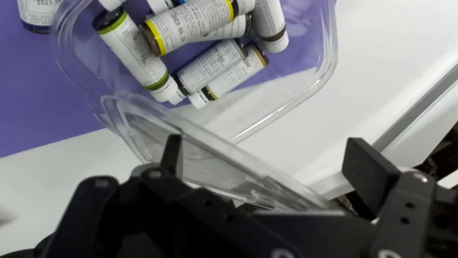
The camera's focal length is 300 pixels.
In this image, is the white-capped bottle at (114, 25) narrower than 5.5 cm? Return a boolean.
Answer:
true
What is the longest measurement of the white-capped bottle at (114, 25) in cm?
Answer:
8.6 cm
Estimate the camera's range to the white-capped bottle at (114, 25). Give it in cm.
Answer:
19.6 cm
